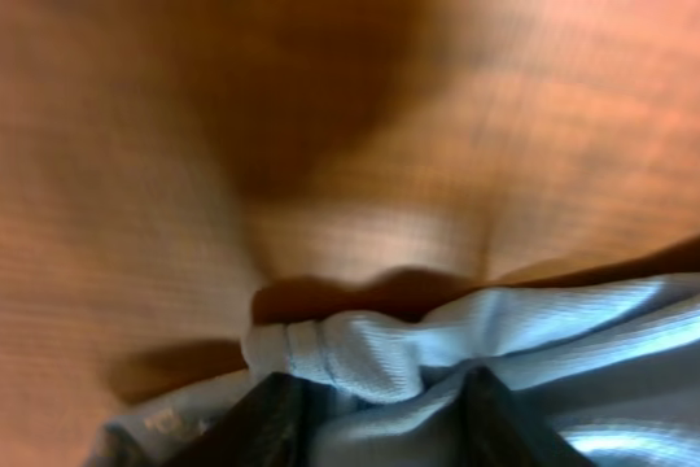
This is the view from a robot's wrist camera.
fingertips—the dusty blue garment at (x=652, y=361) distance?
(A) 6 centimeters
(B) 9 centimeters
A
